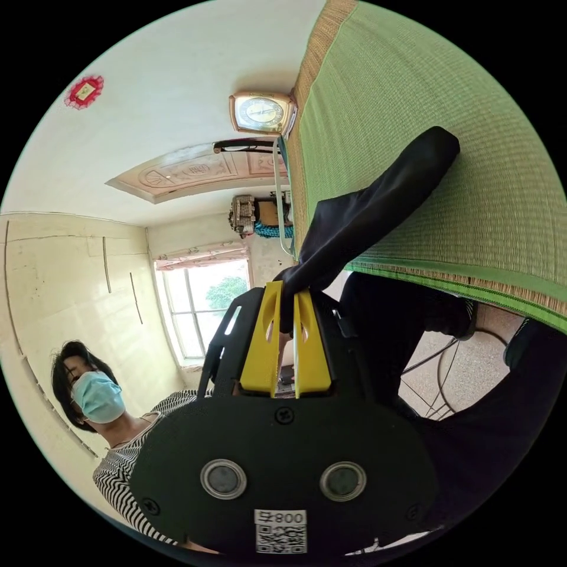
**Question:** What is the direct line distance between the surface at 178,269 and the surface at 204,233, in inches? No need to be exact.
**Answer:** They're about 40 inches apart.

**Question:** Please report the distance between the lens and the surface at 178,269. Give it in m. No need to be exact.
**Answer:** Depth: 3.27 metres.

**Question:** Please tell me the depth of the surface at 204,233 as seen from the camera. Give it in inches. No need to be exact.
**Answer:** Its depth is about 125 inches.

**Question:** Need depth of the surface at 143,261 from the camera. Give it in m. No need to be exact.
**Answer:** The surface at 143,261 sits about 2.93 metres away.

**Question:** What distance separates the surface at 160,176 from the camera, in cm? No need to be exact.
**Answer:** Roughly 138 centimetres from the viewpoint.

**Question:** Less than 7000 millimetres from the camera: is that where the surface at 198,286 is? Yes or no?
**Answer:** yes

